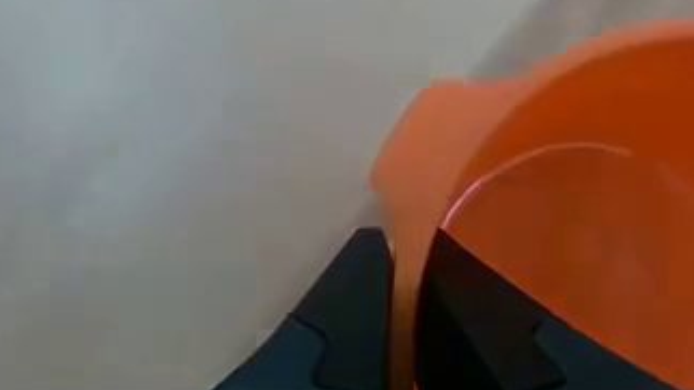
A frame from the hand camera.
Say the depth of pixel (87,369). Depth: 5.1 in.
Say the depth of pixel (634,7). Depth: 6.3 in.
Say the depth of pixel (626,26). Depth: 6.2 in.
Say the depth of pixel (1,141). Depth: 5.0 in.
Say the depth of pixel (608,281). Depth: 5.2 in.
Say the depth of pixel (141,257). Depth: 5.2 in.
